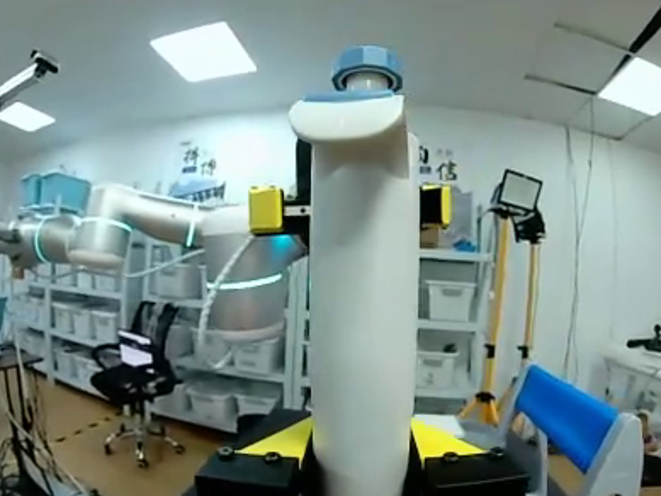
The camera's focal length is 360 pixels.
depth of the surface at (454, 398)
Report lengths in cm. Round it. Somewhere near 214 cm.
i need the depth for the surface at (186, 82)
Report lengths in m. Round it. I'd estimate 2.54 m.
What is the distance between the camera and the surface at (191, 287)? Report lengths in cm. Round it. It's roughly 232 cm from the lens.
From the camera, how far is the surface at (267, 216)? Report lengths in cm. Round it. Its depth is about 19 cm.
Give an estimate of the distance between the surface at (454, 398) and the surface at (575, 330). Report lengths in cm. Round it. Around 115 cm.
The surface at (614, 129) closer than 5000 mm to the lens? yep
